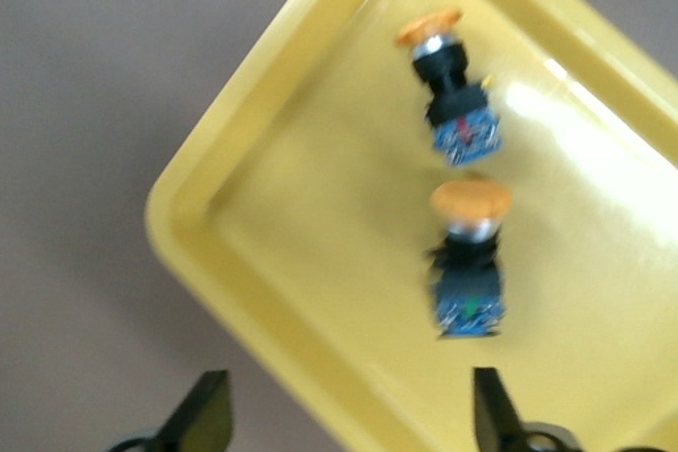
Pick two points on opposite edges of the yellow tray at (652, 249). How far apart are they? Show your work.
Physical size ~ 26.6 cm
Opposite edges: (342, 442), (661, 70)
Size in the image = sqrt((661 - 342)**2 + (442 - 70)**2) = 490 px
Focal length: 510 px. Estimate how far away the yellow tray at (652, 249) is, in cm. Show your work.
Depth = focal length * physical size / size in the image = 510 * 26.6 / 490 = 27.7 cm
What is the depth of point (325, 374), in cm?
31.2
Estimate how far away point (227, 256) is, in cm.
32.8
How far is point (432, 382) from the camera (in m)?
0.313
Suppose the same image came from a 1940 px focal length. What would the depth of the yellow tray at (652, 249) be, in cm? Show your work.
Depth = focal length * physical size / size in the image = 1940 * 26.6 / 490 = 105.3 cm
